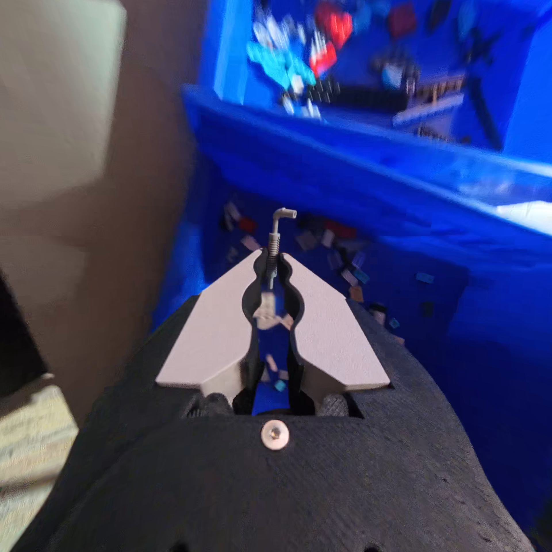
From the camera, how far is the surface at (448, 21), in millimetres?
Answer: Around 216 millimetres.
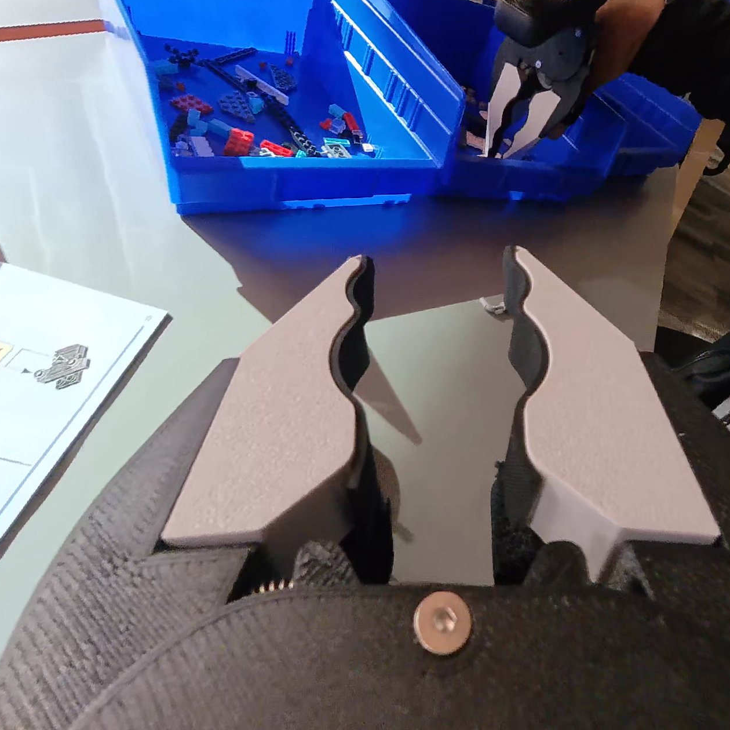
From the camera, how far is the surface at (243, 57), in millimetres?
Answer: Around 475 millimetres.
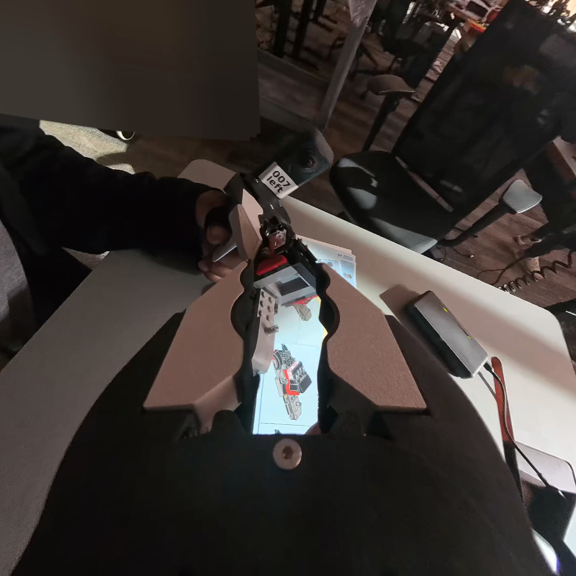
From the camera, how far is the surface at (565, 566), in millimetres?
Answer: Around 273 millimetres.
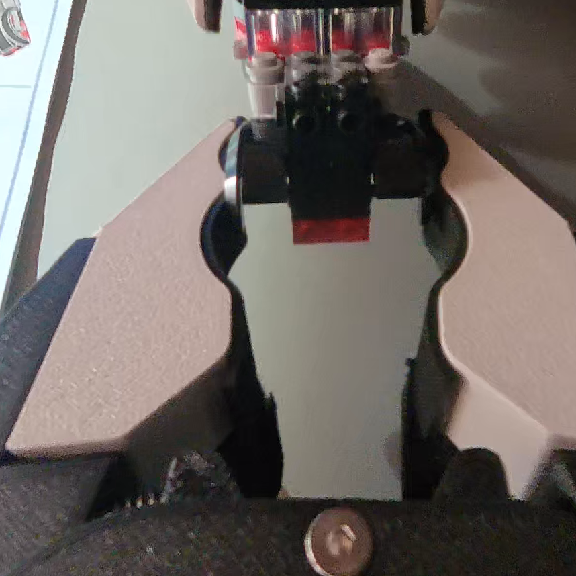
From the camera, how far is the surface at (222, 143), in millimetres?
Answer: Around 116 millimetres.
